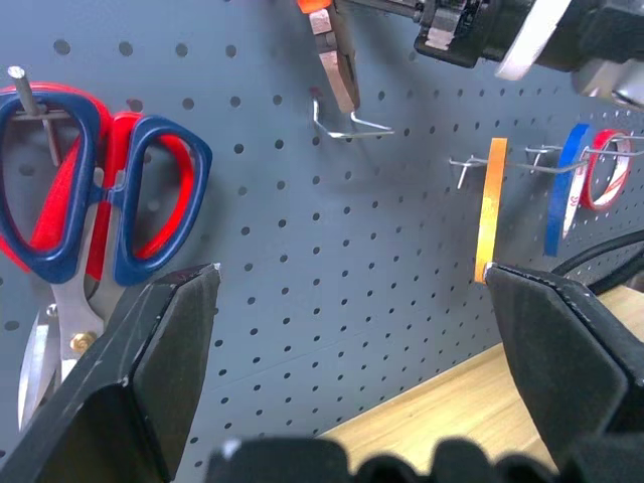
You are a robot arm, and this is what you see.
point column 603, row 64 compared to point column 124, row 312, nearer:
point column 124, row 312
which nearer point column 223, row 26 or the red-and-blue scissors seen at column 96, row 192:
red-and-blue scissors seen at column 96, row 192
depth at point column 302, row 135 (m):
0.235
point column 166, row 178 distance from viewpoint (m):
0.202
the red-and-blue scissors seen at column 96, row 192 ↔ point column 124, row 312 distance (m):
0.117
